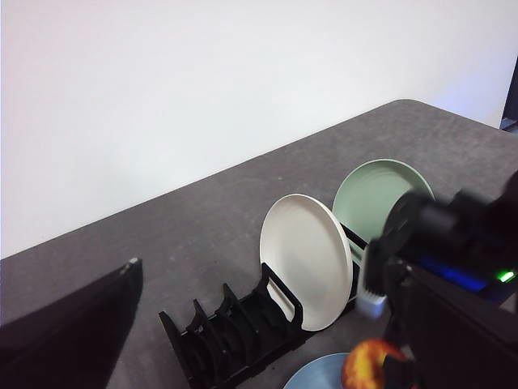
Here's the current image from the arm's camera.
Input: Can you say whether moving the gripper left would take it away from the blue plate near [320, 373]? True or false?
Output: true
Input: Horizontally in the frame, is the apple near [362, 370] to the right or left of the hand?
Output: right
